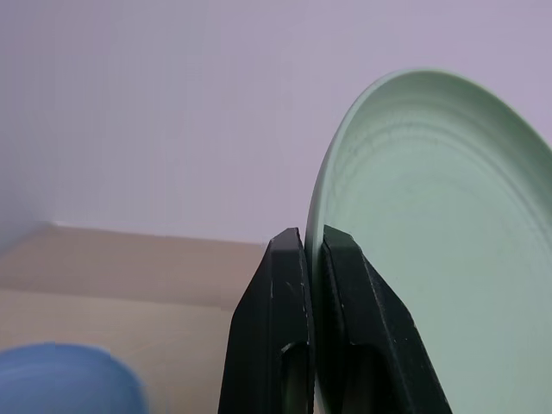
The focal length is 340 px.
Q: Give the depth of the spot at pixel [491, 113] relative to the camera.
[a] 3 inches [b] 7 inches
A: b
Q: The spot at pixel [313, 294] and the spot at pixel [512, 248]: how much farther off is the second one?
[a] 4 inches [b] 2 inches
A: a
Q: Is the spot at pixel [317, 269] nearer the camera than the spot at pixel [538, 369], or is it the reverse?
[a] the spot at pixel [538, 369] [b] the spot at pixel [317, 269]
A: b
